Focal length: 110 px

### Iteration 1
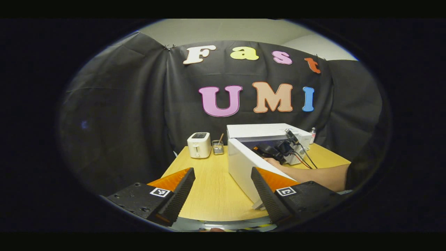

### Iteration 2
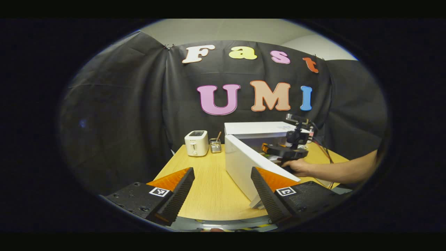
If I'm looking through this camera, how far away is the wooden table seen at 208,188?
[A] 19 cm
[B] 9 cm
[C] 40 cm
C
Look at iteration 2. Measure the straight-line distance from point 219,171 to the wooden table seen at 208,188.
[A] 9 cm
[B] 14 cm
B
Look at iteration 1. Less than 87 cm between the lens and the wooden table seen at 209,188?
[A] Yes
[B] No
A
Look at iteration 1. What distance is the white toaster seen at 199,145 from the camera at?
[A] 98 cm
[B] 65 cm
B
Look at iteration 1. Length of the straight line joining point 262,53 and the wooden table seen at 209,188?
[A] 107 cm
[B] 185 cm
A
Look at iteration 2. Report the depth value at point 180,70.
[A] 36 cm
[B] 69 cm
B
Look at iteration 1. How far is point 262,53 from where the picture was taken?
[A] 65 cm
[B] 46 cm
A
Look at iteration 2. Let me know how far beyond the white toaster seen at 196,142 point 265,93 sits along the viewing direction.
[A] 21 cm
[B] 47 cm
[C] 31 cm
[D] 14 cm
D
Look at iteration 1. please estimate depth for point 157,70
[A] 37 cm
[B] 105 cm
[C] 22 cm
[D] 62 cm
D
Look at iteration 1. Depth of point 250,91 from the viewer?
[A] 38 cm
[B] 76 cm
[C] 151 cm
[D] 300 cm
B
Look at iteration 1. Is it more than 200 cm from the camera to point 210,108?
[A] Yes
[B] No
B
